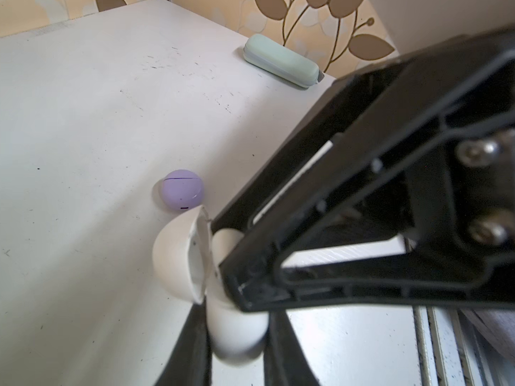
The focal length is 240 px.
How far does the camera sit from the pale green oblong case? In cm, please.
Answer: 53.1 centimeters
Measure longest side of the pale green oblong case. In cm, please.
Answer: 18.4 centimeters
